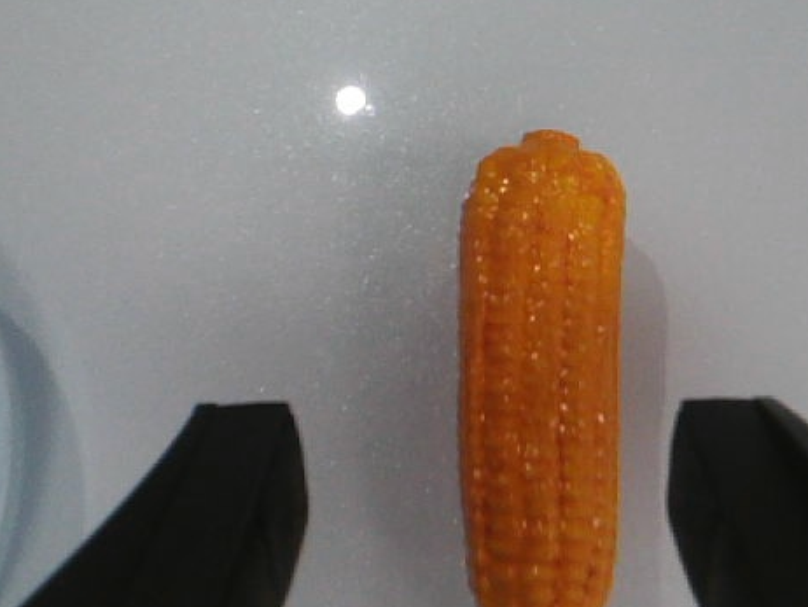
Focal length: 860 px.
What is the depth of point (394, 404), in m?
0.254
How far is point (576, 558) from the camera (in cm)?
20.3
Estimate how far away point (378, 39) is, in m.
0.292
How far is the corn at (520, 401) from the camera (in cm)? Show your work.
Physical size ≈ 3.9 cm
Opposite edges: (460, 400), (616, 404)
Apparent size = √((616 − 460)² + (404 − 400)²) = 156 px
Depth = focal length × physical size / apparent size = 860 × 3.9 / 156 = 21.5 cm
